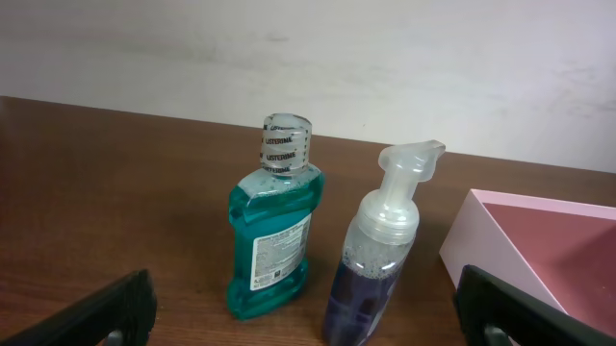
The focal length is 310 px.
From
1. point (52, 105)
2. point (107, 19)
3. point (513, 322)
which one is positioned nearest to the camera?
point (513, 322)

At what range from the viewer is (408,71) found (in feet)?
1.858

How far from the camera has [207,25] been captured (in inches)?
20.76

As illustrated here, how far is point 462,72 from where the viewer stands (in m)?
0.568

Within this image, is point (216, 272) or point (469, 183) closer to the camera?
point (216, 272)

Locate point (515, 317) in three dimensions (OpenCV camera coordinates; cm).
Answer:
(4.6, 3.2, 6.9)

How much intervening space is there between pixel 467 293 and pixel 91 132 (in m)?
0.593

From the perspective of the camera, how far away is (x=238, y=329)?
256 millimetres

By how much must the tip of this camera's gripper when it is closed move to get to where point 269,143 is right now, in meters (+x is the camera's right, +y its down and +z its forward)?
(-0.024, -0.053, 0.102)

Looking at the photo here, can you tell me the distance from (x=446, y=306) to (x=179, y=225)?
11.59 inches

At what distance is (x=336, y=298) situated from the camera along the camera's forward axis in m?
0.232

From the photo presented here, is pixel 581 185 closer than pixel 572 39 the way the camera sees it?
No

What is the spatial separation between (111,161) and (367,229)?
1.325ft

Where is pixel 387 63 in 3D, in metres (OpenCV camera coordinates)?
(0.141, -0.198, 0.560)

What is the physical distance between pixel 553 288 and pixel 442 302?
0.473ft

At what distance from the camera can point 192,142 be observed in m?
0.527

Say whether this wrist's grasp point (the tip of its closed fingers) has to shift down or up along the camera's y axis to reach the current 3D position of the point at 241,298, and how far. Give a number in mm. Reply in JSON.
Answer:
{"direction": "down", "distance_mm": 66}

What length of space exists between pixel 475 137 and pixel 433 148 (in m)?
0.506

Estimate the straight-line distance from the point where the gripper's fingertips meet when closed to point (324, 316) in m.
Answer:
0.182

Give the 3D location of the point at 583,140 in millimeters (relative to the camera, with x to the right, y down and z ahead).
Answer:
(568, -68, 639)

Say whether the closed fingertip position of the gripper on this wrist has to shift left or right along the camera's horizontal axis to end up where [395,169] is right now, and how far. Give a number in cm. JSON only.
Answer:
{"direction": "right", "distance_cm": 5.4}

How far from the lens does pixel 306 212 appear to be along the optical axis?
0.230 m

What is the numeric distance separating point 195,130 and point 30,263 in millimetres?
337

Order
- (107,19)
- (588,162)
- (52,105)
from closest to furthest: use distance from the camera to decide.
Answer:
1. (107,19)
2. (52,105)
3. (588,162)

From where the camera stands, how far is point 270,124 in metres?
0.194

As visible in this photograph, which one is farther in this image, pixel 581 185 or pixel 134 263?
pixel 581 185

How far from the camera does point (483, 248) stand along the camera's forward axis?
0.291m
